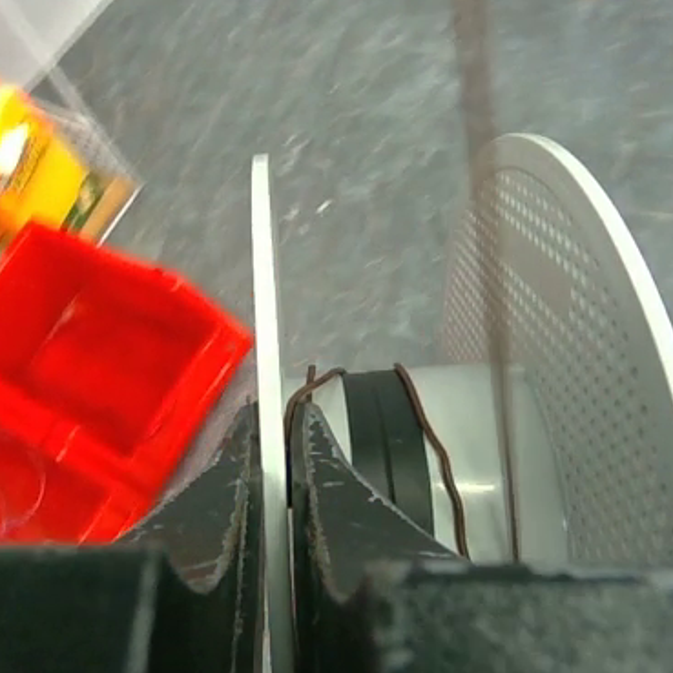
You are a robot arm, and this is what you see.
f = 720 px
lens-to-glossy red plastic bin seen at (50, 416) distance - 426mm.
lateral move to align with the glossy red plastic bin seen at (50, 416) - Left by 140mm.
